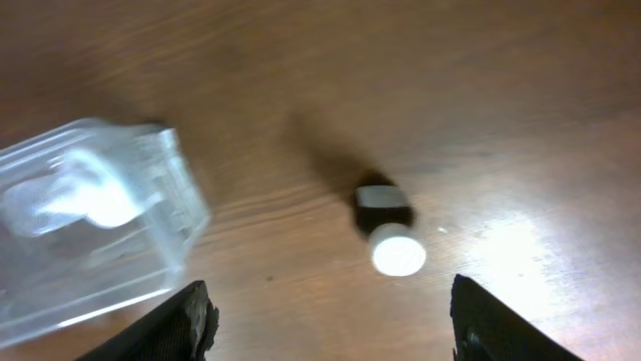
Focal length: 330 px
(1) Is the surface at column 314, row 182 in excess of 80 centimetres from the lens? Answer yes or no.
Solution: no
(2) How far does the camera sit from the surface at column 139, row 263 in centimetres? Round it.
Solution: 35
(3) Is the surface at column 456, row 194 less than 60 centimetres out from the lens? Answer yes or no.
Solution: yes
